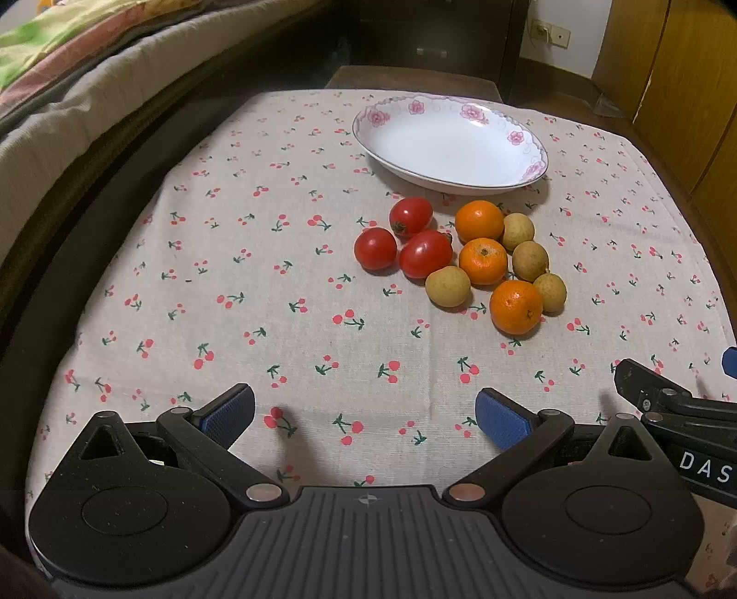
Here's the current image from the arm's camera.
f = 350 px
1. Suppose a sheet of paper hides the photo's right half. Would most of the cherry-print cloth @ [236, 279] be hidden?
No
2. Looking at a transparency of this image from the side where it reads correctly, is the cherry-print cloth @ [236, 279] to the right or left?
Left
